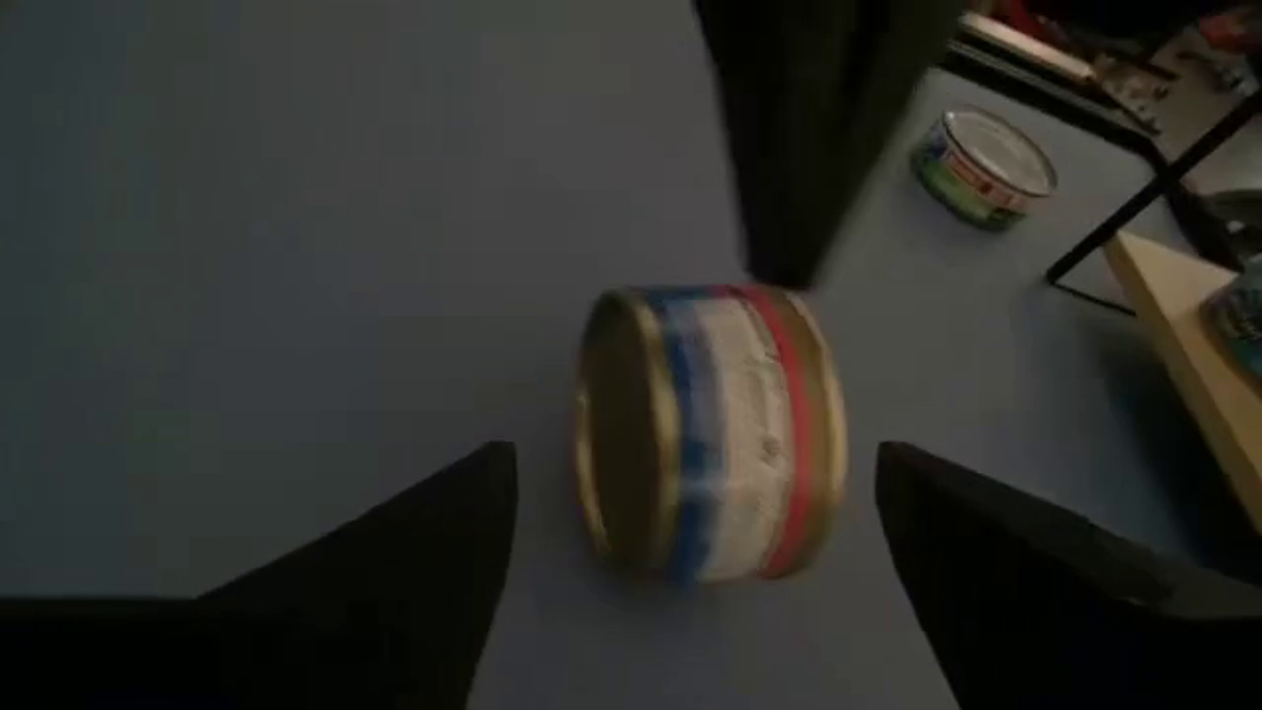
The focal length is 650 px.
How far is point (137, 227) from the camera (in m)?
0.206
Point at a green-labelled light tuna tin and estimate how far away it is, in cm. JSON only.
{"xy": [982, 168], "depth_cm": 37.7}
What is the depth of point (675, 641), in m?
0.190
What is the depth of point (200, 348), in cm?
19.1
